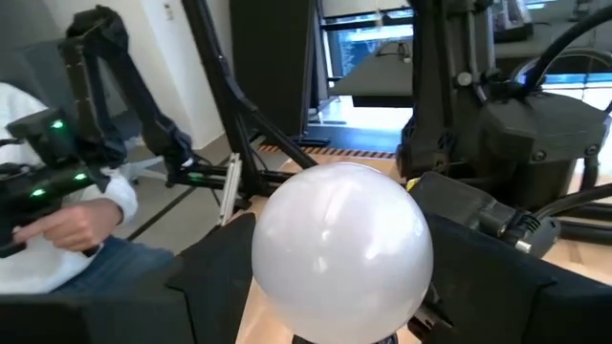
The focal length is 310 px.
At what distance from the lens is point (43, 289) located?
0.60m

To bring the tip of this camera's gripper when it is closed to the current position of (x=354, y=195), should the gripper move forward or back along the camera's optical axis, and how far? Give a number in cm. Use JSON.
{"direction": "back", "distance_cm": 2.0}

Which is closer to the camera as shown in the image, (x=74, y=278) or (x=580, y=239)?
(x=580, y=239)

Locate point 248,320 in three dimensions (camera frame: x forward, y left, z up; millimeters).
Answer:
(427, 88, -206)

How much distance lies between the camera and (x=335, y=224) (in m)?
0.08

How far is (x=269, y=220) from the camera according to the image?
9.2 cm

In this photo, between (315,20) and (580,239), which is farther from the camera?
(315,20)

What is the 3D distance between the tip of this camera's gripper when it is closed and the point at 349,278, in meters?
0.03

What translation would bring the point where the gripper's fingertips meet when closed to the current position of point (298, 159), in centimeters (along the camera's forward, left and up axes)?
(48.1, 3.5, 4.4)

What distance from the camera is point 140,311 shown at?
4.6 centimetres

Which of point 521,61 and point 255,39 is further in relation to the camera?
point 255,39

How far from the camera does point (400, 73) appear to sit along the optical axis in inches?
34.68

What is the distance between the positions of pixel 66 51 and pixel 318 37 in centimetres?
254.1

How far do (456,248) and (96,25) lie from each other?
0.78 meters

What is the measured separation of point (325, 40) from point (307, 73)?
1.909 ft

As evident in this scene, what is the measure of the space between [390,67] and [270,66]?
1.90m

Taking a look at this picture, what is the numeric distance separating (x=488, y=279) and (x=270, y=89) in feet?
9.11

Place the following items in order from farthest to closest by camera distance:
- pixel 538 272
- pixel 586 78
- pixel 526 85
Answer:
pixel 586 78, pixel 526 85, pixel 538 272

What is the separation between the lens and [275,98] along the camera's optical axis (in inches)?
107.15

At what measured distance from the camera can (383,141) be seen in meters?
2.38

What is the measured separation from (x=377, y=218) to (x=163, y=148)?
78.7 centimetres

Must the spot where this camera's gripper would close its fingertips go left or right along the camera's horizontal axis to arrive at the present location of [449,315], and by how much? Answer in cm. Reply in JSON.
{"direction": "right", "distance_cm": 2.9}

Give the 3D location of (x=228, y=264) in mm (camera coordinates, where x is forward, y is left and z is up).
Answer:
(78, 21, -23)

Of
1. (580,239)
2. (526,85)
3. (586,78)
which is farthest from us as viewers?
(586,78)

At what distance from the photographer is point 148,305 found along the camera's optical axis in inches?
1.89

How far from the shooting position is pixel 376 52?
3.681 feet

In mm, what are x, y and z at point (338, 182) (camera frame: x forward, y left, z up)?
(92, -8, -3)
